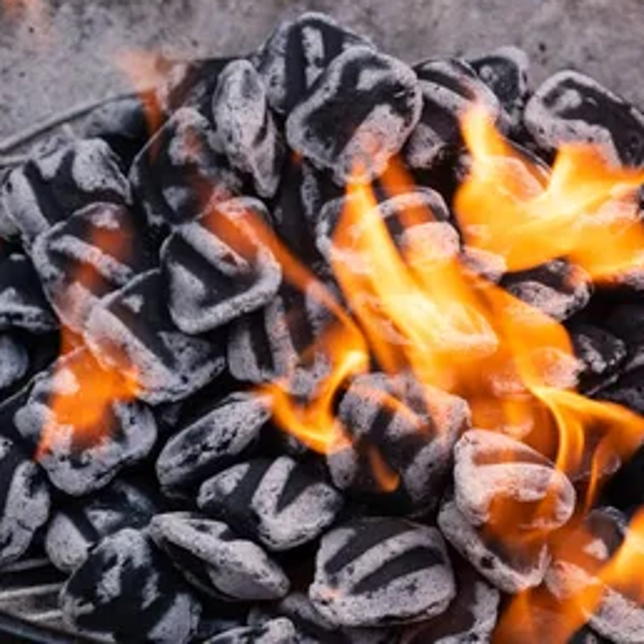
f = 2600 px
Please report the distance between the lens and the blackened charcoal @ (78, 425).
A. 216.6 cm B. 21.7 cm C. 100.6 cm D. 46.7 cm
C.
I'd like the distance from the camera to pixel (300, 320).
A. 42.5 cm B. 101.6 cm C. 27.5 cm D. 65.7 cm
B.
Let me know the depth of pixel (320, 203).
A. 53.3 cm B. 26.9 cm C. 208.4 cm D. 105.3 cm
D.
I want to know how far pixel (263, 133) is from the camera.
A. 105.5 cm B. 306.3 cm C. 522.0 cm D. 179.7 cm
A.
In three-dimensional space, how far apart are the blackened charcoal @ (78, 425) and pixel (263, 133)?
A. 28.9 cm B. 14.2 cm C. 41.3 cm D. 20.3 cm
B.
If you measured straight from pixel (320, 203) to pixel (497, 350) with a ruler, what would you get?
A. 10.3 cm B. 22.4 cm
A.
